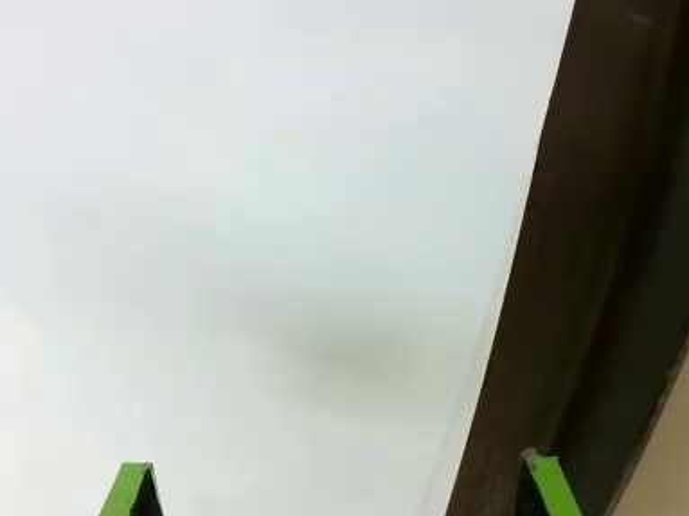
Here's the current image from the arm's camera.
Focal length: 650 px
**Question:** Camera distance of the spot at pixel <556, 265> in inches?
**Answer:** It's 6.6 inches away.

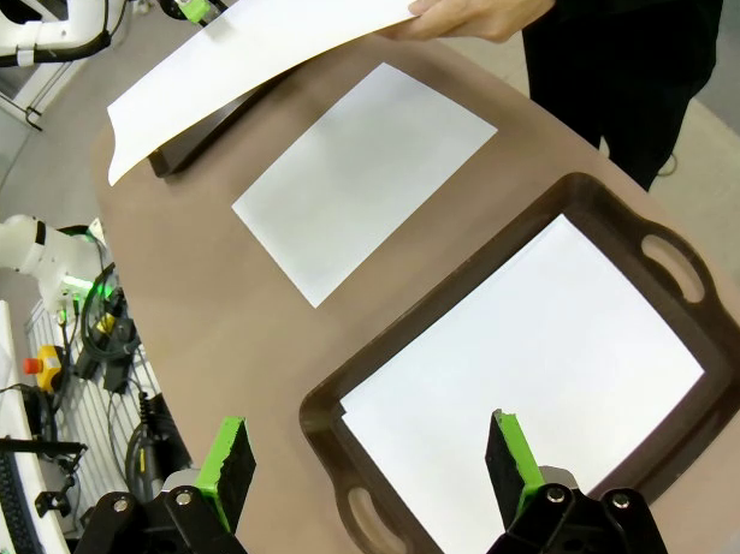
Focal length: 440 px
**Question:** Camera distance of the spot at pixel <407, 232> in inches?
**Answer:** It's 18.6 inches away.

